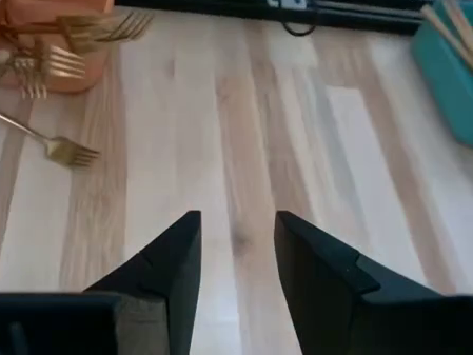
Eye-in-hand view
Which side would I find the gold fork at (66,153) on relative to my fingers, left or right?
left
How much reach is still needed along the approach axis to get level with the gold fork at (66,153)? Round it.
approximately 19cm
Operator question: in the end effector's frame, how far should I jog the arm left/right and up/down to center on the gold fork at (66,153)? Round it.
left 14cm; down 4cm
